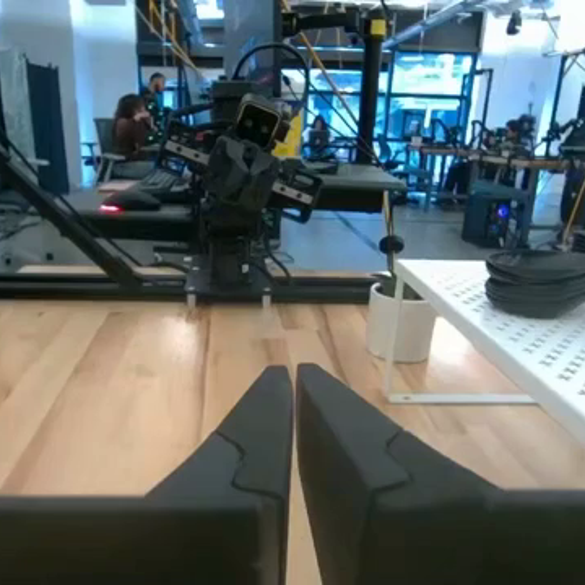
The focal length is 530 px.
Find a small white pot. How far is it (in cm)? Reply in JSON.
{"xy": [413, 346], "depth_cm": 58.3}
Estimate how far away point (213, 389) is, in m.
0.521
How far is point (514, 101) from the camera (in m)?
4.502
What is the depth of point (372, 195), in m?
1.051
